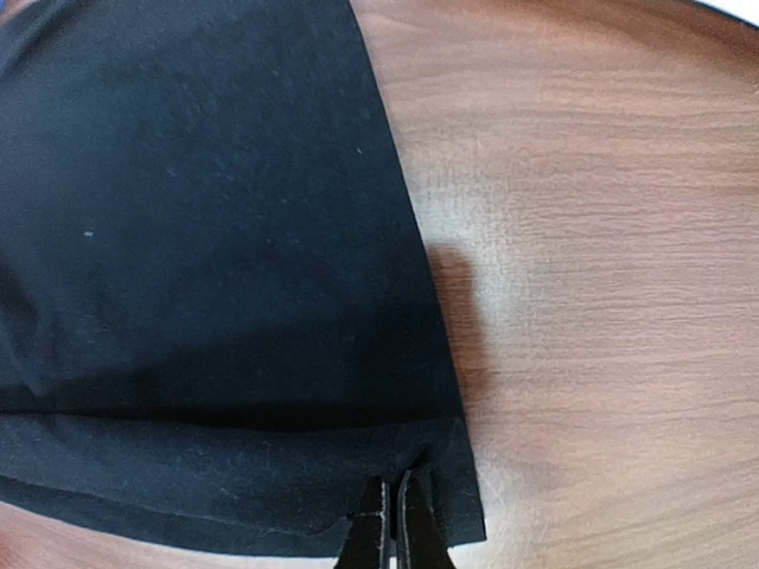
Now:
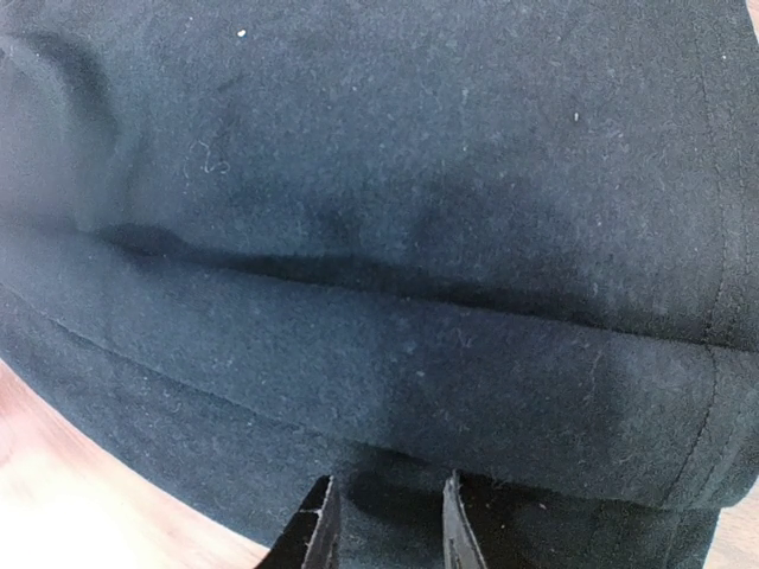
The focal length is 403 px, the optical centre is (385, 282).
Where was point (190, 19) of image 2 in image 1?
[55, 230]
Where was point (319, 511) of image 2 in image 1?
on the gripper
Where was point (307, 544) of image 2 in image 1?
on the gripper
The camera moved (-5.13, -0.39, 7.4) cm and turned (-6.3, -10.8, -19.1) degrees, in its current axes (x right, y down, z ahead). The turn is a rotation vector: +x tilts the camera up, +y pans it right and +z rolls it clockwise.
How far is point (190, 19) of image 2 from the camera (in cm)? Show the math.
Same point in image 1: (55, 230)
Lens distortion: too large to triangulate
Estimated depth ~ 11.6 cm
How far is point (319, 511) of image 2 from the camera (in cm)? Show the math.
Same point in image 1: it moves with the camera, so can't triangulate
Estimated depth ~ 7.4 cm
